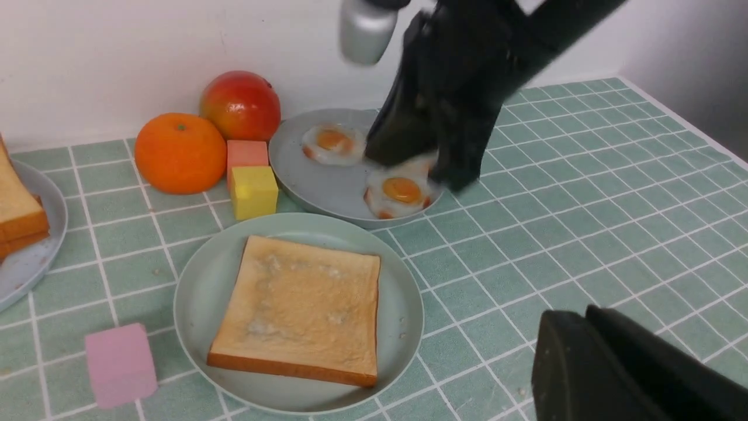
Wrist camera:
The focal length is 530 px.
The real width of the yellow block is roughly 3.9 centimetres.
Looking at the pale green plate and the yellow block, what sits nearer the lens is the pale green plate.
